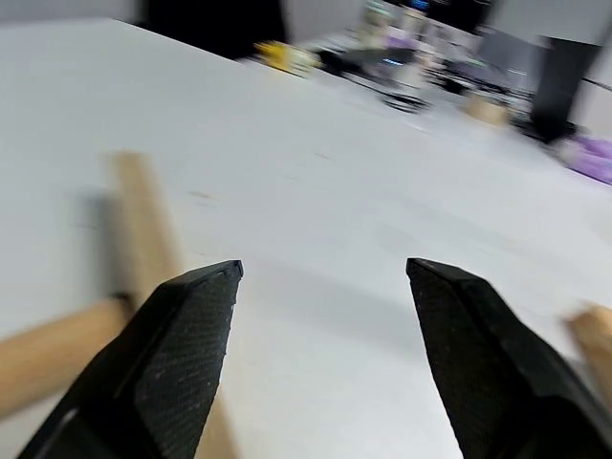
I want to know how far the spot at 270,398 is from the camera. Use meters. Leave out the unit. 0.136
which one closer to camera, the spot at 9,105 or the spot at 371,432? spot at 371,432
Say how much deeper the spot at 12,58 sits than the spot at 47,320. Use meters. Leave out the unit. 0.169
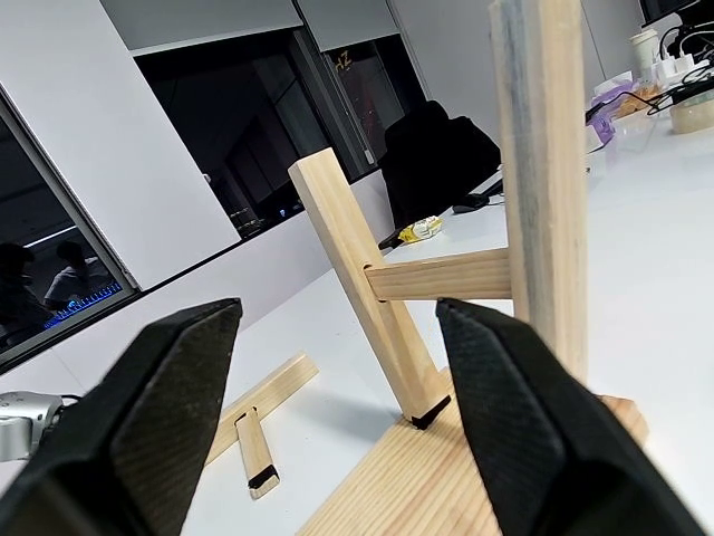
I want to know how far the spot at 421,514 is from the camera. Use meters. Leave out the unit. 0.190
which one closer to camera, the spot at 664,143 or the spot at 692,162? spot at 692,162
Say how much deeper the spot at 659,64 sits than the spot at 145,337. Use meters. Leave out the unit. 0.955
